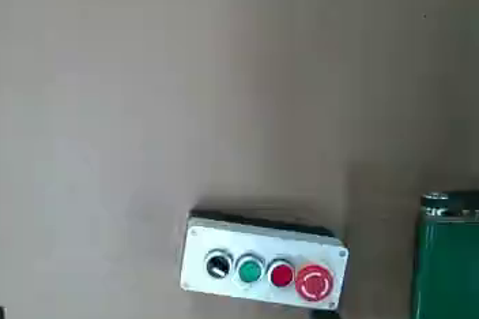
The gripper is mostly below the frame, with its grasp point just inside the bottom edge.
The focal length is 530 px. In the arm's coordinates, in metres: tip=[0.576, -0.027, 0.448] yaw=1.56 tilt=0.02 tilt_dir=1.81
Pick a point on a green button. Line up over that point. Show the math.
Green button: pixel (251, 269)
Where the gripper would land: (179, 143)
Error right in the image ≈ 0.073 m
Error up in the image ≈ -0.122 m
Image right, in the arm's axes = (cos(yaw), sin(yaw)) = (cos(1.56), sin(1.56)) = (0.011, 1.000)
Image up, in the arm's axes = (-sin(yaw), cos(yaw)) = (-1.000, 0.011)
Move = error right · image right + error up · image up = 0.073 · (0.011, 1.000) + (-0.122) · (-1.000, 0.011) = (0.123, 0.072) m
Goal = tip + move = (0.576, -0.027) + (0.123, 0.072) = (0.699, 0.045) m
Length of the move = √(0.123² + 0.072²) = 0.143 m
Lined up already (within 0.02 m)? 0.143 ≥ 0.02, so no
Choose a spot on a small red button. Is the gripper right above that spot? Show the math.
Small red button: pixel (315, 281)
Where the gripper would land: (179, 143)
Error right in the image ≈ 0.137 m
Error up in the image ≈ -0.133 m
Image right, in the arm's axes = (cos(yaw), sin(yaw)) = (cos(1.56), sin(1.56)) = (0.011, 1.000)
Image up, in the arm's axes = (-sin(yaw), cos(yaw)) = (-1.000, 0.011)
Move = error right · image right + error up · image up = 0.137 · (0.011, 1.000) + (-0.133) · (-1.000, 0.011) = (0.135, 0.136) m
Goal = tip + move = (0.576, -0.027) + (0.135, 0.136) = (0.711, 0.109) m
Length of the move = √(0.135² + 0.136²) = 0.192 m
Lined up (within 0.02 m)? 0.192 ≥ 0.02, so no
